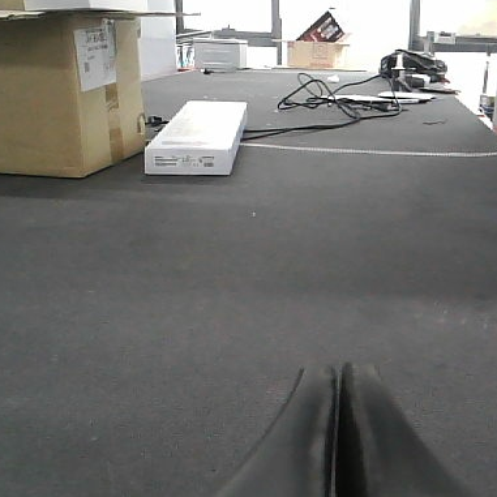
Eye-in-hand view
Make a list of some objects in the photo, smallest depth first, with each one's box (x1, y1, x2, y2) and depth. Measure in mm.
- white box: [145, 100, 247, 175], 1134 mm
- black cable: [244, 72, 403, 141], 2221 mm

